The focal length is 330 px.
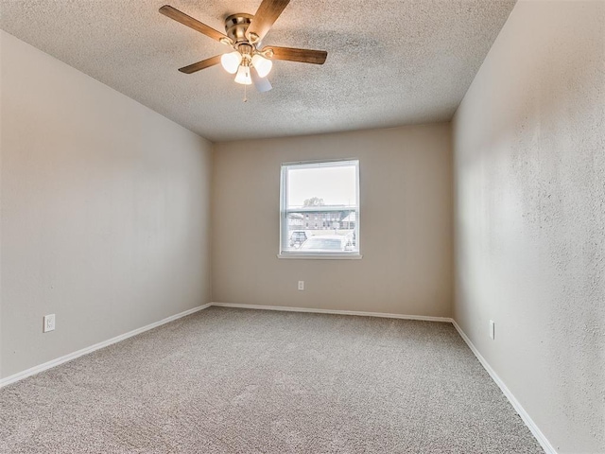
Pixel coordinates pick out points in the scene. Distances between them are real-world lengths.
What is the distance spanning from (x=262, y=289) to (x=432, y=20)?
3.57 meters

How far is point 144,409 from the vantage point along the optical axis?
1.88m

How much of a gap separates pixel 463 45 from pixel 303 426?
2693 mm

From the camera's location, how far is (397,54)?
249 centimetres

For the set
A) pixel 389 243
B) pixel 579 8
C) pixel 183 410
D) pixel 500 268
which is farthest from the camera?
pixel 389 243

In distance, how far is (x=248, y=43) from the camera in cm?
207

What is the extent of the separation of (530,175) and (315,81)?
1.90m

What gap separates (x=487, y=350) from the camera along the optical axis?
2463 millimetres

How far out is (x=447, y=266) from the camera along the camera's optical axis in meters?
3.94

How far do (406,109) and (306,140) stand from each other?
4.62 ft

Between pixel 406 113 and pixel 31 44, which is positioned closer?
pixel 31 44

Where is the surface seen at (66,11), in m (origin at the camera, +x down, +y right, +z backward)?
(-1.32, -1.45, -2.03)

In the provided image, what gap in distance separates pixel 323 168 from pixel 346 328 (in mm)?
2107

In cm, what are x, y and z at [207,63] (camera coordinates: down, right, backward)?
(-107, -63, -217)

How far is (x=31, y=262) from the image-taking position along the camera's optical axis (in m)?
2.37

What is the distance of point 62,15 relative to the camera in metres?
2.06

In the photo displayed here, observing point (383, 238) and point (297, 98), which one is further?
point (383, 238)

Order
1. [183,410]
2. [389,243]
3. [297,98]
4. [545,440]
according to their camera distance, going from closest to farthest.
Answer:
[545,440]
[183,410]
[297,98]
[389,243]

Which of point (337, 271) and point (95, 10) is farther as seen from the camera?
point (337, 271)

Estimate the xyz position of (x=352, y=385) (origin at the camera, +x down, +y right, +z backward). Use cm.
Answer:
(106, 33, -221)

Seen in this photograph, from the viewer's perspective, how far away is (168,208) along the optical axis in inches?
153

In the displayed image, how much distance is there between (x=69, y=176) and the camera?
105 inches

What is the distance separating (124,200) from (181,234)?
98 centimetres
